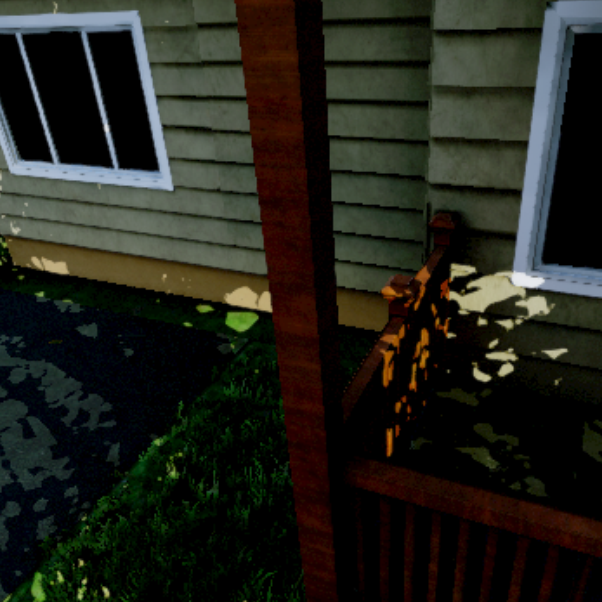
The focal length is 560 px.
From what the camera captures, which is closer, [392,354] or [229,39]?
[392,354]

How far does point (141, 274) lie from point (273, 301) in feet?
15.0

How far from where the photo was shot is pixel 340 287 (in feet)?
15.5

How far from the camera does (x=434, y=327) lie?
10.3 feet

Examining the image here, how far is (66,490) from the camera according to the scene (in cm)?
346

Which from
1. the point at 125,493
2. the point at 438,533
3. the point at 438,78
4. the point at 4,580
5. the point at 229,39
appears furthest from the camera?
the point at 229,39

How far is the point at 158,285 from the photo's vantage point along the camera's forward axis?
569cm

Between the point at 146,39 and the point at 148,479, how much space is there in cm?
327

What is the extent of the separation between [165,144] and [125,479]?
2.75 m

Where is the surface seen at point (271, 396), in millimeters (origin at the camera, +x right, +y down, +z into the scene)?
(-199, 695, 4052)

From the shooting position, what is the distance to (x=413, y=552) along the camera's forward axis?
5.75ft

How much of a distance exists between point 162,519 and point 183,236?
2845 mm

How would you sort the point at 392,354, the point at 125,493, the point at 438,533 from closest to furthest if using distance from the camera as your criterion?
the point at 438,533 → the point at 392,354 → the point at 125,493

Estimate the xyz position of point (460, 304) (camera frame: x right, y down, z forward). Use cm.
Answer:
(96, 2, 324)

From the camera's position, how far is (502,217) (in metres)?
2.90

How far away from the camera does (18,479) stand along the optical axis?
3.58 meters

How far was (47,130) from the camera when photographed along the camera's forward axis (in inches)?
211

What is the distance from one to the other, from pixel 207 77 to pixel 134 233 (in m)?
1.80

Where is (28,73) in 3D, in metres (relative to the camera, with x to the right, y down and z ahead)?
(-2.40, -2.02, 5.13)

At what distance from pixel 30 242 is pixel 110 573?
14.6 ft

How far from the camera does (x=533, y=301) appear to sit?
3038 mm

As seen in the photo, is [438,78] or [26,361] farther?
[26,361]

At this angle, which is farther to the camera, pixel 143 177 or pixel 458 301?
pixel 143 177
